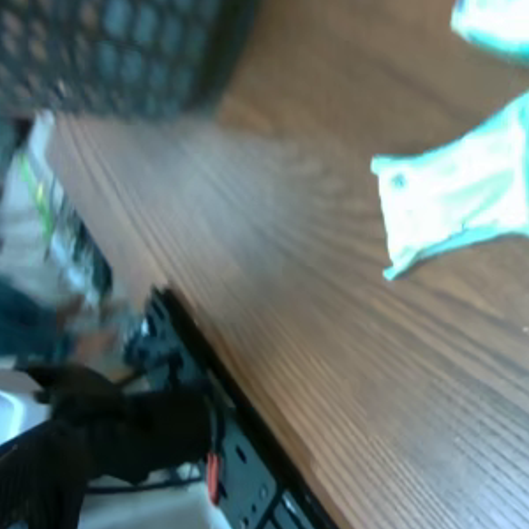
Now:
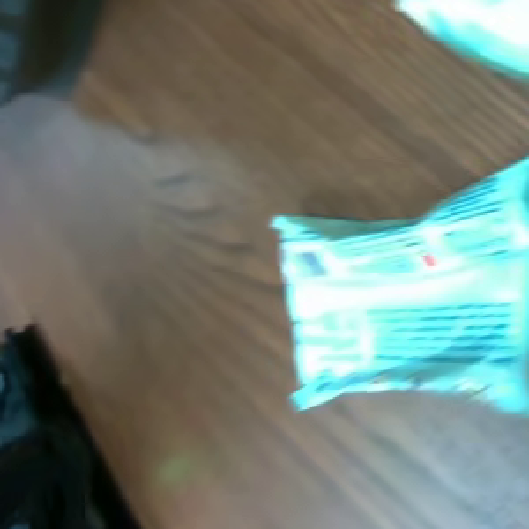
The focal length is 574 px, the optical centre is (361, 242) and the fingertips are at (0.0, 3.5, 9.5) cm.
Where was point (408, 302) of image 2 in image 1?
[456, 187]
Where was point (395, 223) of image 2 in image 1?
[447, 143]
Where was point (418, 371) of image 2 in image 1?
[464, 219]
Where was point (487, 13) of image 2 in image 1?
[493, 24]
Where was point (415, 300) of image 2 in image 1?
[460, 185]
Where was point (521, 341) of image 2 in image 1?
[520, 186]
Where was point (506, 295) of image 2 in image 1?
[511, 164]
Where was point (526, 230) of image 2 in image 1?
[520, 130]
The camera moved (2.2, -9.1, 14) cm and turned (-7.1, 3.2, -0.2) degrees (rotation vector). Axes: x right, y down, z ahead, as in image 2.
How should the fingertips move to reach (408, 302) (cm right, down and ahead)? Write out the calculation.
Match in image 1: (456, 187)
Lens distortion: small
Corrected for the turn = (456, 187) rotated by (7.1, -3.2, 0.2) degrees = (425, 115)
Shift in y = 115 - 302 = -187 px
Pixels from centre = 115 - 242 = -127 px
Depth = (focal length * move down - pixels from centre * move ahead) / shift = (574 * (-9.1) - (-127) * 14) / (-187) = (-5223.4 - (-1778)) / (-187) = -3445.4 / (-187) = 18.4 cm
Right of the camera = (x - centre x) * depth / focal length = (408 - 361) * 18.4 / 574 = 1.5 cm
Down from the camera = (y - centre y) * depth / focal length = (302 - 242) * 18.4 / 574 = 1.9 cm
From the fingertips = (right, down, depth) - fingertips = (1.5, 1.9, 18.4) - (0.0, 3.5, 9.5) = (1.5, -1.6, 8.9) cm
Between the fingers? no
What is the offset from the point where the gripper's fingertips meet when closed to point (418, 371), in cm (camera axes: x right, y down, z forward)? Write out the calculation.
Match in image 1: (464, 219)
Lens distortion: small
Corrected for the turn = (464, 219) rotated by (7.1, -3.2, 0.2) degrees = (432, 148)
Shift in y = 148 - 371 = -223 px
Pixels from centre = 148 - 242 = -94 px
Depth = (focal length * move down - pixels from centre * move ahead) / shift = (574 * (-9.1) - (-94) * 14) / (-223) = (-5223.4 - (-1316)) / (-223) = -3907.4 / (-223) = 17.5 cm
Right of the camera = (x - centre x) * depth / focal length = (418 - 361) * 17.5 / 574 = 1.7 cm
Down from the camera = (y - centre y) * depth / focal length = (371 - 242) * 17.5 / 574 = 3.9 cm
From the fingertips = (right, down, depth) - fingertips = (1.7, 3.9, 17.5) - (0.0, 3.5, 9.5) = (1.7, 0.4, 8.0) cm
Between the fingers? no
